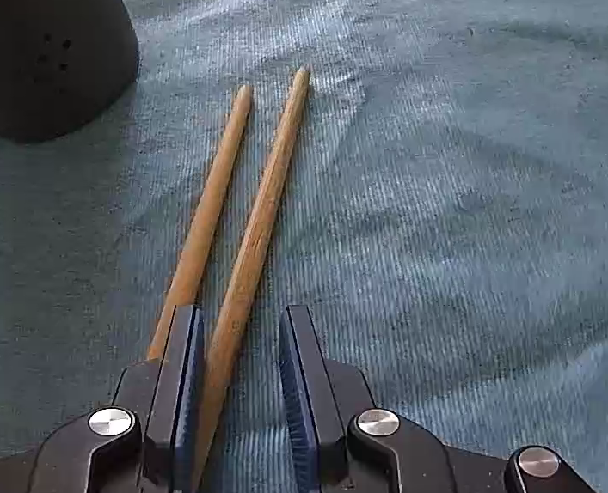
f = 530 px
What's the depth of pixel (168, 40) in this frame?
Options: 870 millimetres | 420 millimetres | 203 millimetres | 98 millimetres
203 millimetres
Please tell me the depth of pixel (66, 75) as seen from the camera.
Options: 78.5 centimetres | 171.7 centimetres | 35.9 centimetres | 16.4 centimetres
16.4 centimetres
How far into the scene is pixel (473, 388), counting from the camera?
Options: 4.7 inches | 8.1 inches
4.7 inches
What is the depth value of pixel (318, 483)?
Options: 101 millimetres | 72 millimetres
72 millimetres
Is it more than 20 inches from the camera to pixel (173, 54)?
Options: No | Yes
No
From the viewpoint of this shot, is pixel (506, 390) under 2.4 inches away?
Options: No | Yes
No
